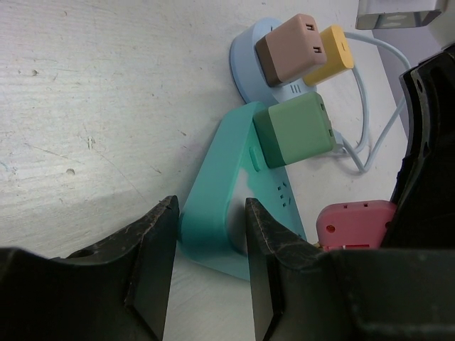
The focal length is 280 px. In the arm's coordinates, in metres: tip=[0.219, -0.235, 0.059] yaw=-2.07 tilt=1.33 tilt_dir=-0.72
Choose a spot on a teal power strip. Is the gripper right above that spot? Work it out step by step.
Teal power strip: pixel (217, 188)
Going straight down, the gripper lands at: (212, 204)
Error right in the picture ≈ 0.002 m
Error up in the picture ≈ 0.009 m
Picture right, in the arm's axes = (cos(yaw), sin(yaw)) = (cos(-2.07), sin(-2.07)) = (-0.479, -0.878)
Picture up, in the arm's axes = (-sin(yaw), cos(yaw)) = (0.878, -0.479)
Move = error right * picture right + error up * picture up = 0.002 * (-0.479, -0.878) + 0.009 * (0.878, -0.479) = (0.007, -0.006) m
New position = tip + move = (0.219, -0.235) + (0.007, -0.006) = (0.226, -0.241) m
Distance to move = sqrt(0.007^2 + (-0.006)^2) = 0.009 m
Lined up (within 0.02 m)? 0.009 < 0.02, so yes
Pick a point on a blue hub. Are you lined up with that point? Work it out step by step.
Blue hub: pixel (245, 60)
Going straight down, the gripper lands at: (212, 204)
Error right in the picture ≈ 0.048 m
Error up in the picture ≈ 0.138 m
Picture right, in the arm's axes = (cos(yaw), sin(yaw)) = (cos(-2.07), sin(-2.07)) = (-0.479, -0.878)
Picture up, in the arm's axes = (-sin(yaw), cos(yaw)) = (0.878, -0.479)
Move = error right * picture right + error up * picture up = 0.048 * (-0.479, -0.878) + 0.138 * (0.878, -0.479) = (0.098, -0.108) m
New position = tip + move = (0.219, -0.235) + (0.098, -0.108) = (0.317, -0.343) m
Distance to move = sqrt(0.098^2 + (-0.108)^2) = 0.146 m
Lined up (within 0.02 m)? 0.146 >= 0.02, so no
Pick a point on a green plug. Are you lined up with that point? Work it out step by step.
Green plug: pixel (295, 131)
Going straight down, the gripper lands at: (212, 204)
Error right in the picture ≈ 0.050 m
Error up in the picture ≈ 0.054 m
Picture right, in the arm's axes = (cos(yaw), sin(yaw)) = (cos(-2.07), sin(-2.07)) = (-0.479, -0.878)
Picture up, in the arm's axes = (-sin(yaw), cos(yaw)) = (0.878, -0.479)
Move = error right * picture right + error up * picture up = 0.050 * (-0.479, -0.878) + 0.054 * (0.878, -0.479) = (0.023, -0.070) m
New position = tip + move = (0.219, -0.235) + (0.023, -0.070) = (0.242, -0.305) m
Distance to move = sqrt(0.023^2 + (-0.070)^2) = 0.074 m
Lined up (within 0.02 m)? 0.074 >= 0.02, so no
